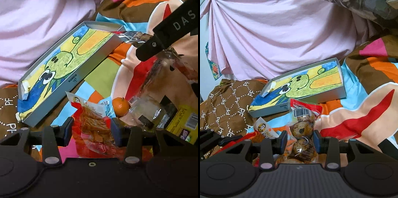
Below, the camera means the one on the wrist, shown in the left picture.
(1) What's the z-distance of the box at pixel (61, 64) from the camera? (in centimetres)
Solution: 43.1
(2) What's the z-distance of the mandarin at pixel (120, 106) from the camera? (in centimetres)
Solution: 23.8
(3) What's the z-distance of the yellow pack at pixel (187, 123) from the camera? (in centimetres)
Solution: 14.4
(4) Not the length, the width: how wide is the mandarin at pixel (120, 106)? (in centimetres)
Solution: 3.0
